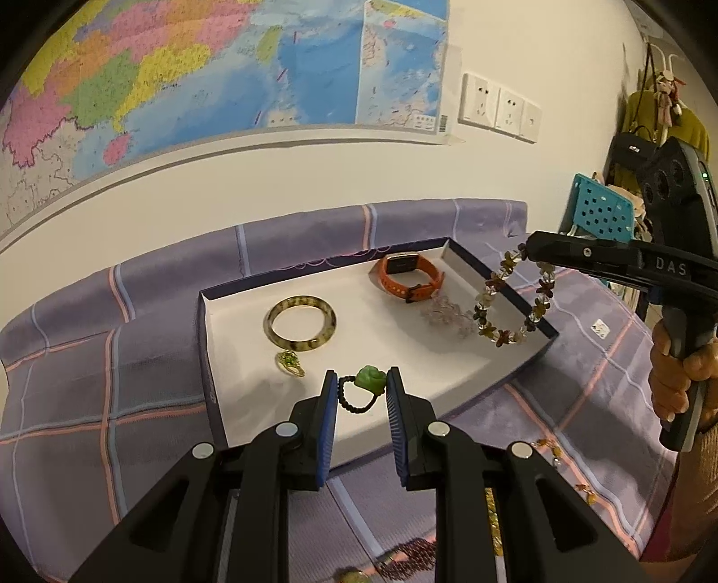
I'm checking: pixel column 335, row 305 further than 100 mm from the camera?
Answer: yes
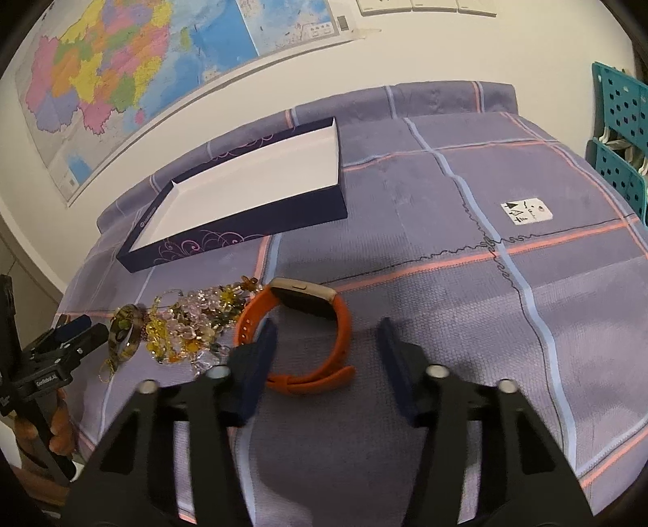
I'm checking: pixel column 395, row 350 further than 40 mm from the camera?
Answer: yes
